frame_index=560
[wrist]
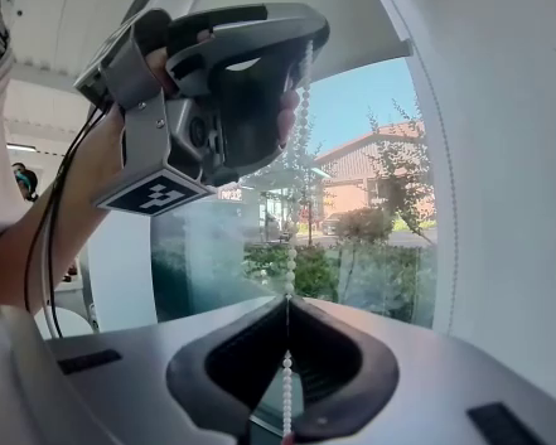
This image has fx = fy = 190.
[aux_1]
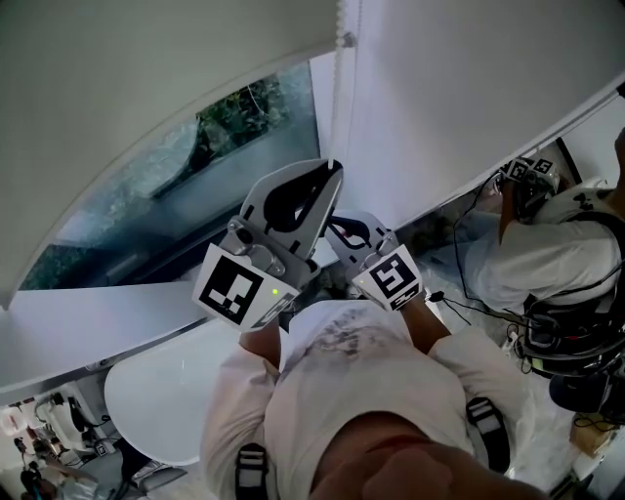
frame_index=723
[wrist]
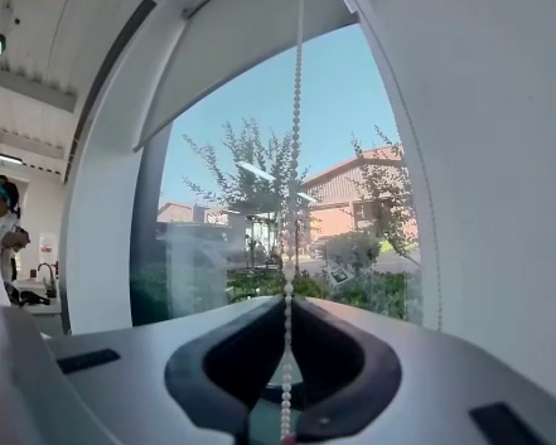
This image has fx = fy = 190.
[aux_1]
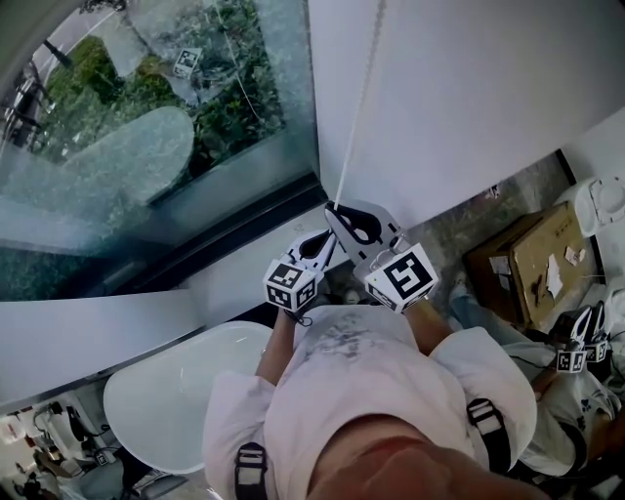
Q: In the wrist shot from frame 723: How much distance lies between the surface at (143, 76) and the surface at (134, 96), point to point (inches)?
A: Roughly 4.6 inches in a straight line.
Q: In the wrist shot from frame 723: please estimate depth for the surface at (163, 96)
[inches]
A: It's roughly 22.0 inches from the lens.
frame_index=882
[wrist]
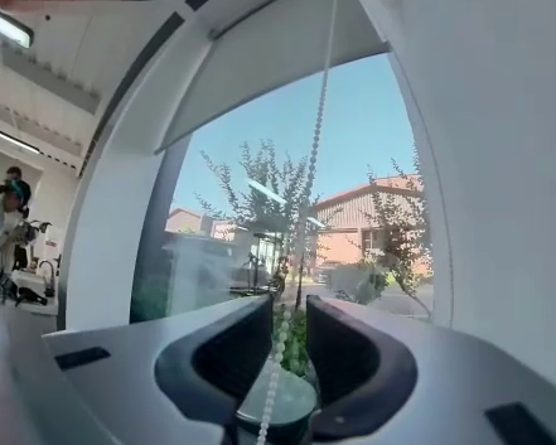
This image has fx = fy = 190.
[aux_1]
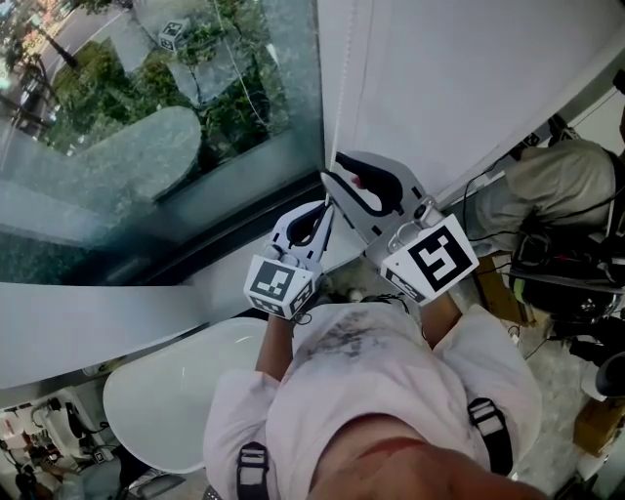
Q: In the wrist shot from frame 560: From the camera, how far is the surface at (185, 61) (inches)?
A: Close to 3.5 inches.
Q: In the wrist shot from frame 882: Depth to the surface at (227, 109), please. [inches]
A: Estimated at 17.4 inches.
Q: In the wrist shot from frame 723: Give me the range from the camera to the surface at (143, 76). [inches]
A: 23.2 inches or so.
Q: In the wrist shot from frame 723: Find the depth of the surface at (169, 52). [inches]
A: It's 26.3 inches away.
